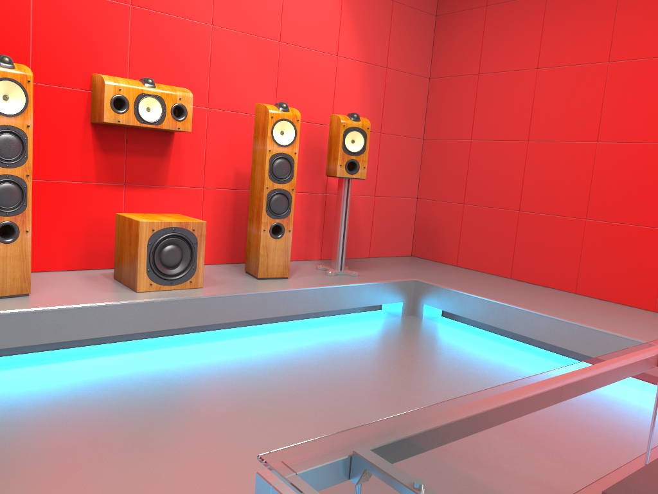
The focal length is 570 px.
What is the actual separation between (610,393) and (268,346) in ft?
7.81

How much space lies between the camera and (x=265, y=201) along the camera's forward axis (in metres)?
3.34

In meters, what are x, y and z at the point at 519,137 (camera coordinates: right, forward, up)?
(1.37, 4.11, 0.79)

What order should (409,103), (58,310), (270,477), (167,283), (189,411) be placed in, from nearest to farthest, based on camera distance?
(270,477), (189,411), (58,310), (167,283), (409,103)

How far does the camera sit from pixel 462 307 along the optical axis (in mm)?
3545

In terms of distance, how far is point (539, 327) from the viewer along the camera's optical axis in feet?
10.3

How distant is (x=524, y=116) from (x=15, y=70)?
3195mm

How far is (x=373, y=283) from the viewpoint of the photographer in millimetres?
3606

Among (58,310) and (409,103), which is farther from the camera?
(409,103)

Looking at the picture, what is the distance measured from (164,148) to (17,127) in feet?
3.40

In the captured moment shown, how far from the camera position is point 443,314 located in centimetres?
392

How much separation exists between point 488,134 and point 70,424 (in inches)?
137

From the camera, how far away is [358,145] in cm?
367

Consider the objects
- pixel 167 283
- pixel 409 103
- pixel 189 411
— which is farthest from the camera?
pixel 409 103

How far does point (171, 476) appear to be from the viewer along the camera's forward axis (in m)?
1.68

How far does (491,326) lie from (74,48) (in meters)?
2.91

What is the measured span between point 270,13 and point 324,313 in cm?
199

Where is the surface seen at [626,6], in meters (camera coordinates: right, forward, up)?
(1.84, 3.51, 1.48)

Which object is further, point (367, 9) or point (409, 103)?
point (409, 103)

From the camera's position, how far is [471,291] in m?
3.61

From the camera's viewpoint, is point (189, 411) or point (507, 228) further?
point (507, 228)

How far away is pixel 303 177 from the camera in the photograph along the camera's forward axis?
4.11 metres

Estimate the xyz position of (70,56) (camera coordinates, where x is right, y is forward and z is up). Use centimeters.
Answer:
(-138, 304, 101)
